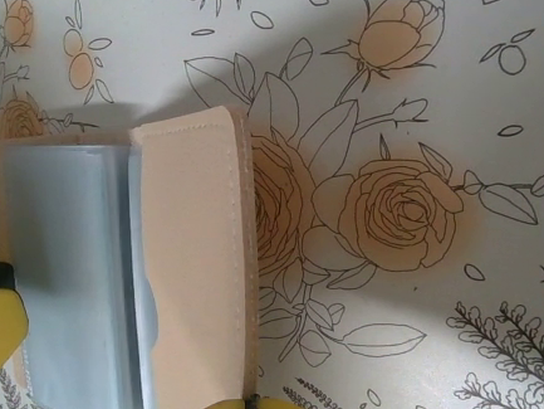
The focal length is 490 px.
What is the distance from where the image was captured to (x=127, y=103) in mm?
154

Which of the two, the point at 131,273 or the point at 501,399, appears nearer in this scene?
the point at 501,399

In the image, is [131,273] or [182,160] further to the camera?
[131,273]

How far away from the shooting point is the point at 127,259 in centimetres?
14.5

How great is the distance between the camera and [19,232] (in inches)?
6.81

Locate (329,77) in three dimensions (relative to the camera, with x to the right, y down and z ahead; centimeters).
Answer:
(1.3, -3.0, 11.9)

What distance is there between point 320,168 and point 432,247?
3.2cm

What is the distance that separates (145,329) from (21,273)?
64mm

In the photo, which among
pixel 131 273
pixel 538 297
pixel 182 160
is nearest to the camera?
pixel 538 297

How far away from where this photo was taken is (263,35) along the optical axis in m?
0.127

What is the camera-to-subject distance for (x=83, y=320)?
15.5cm

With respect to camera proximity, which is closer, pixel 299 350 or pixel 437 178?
pixel 437 178

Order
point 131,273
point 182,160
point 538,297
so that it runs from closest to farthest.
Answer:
1. point 538,297
2. point 182,160
3. point 131,273

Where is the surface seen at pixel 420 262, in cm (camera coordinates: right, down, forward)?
(3.3, 1.3, 11.2)

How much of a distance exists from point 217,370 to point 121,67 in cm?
9.7

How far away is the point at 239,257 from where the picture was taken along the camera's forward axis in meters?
0.114

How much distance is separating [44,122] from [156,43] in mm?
61

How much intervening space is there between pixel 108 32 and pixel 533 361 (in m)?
0.146

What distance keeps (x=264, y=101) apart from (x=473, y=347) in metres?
0.077

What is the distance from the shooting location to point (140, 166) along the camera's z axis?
0.139m

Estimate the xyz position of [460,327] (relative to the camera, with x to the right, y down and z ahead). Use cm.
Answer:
(4.2, 2.7, 10.9)

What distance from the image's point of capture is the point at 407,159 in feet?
0.365

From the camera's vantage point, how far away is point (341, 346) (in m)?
0.124
